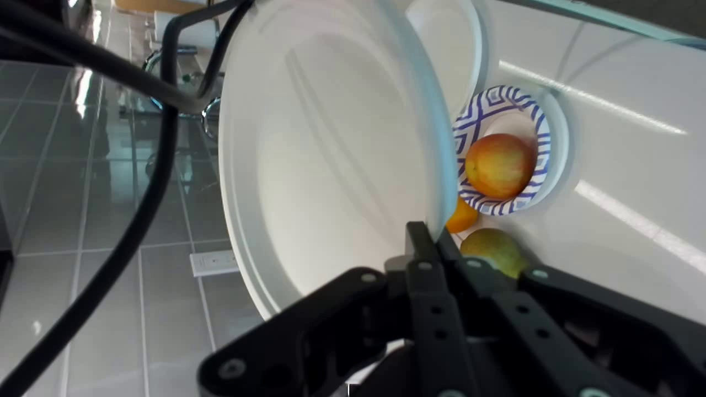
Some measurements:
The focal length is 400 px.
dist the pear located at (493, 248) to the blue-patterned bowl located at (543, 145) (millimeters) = 129
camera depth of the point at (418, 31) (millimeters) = 641
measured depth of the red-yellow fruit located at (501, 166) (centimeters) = 45.4
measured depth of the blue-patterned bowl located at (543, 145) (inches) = 17.1
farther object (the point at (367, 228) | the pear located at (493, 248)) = pear located at (493, 248)
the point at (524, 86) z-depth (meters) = 0.474
